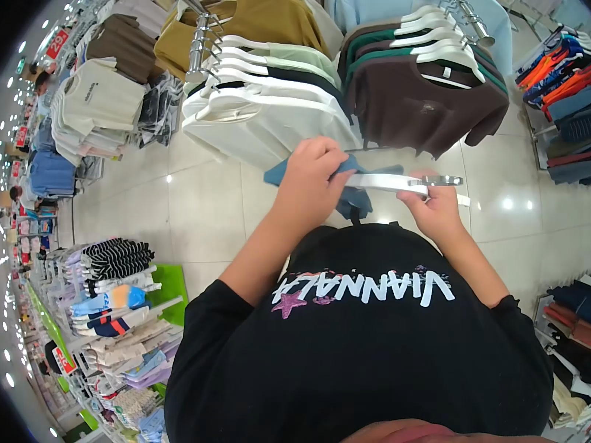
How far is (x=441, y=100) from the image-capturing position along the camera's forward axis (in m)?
0.509

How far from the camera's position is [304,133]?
26.14 inches

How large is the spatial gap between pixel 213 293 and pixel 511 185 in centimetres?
188.1

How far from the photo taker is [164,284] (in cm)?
204.6

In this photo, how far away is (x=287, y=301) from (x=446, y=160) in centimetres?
161.1

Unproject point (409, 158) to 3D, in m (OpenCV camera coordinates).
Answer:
(0.780, -0.445, 1.395)

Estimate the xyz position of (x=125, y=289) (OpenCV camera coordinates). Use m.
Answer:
(-1.111, 0.420, 1.114)

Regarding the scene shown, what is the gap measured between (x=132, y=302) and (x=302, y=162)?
1.494 m

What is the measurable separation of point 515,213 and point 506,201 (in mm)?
115

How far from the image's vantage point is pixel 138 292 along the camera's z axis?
1.181 m

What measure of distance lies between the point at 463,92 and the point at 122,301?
189.9cm

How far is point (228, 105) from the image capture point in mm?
591

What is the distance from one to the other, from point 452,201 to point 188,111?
0.703 m

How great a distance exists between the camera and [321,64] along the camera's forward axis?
0.533m

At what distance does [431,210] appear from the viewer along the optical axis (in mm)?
283

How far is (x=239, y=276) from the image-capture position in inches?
12.75

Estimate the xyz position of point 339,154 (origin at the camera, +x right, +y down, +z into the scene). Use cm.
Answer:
(5.7, -9.0, 29.1)

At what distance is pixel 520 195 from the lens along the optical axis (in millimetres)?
1021
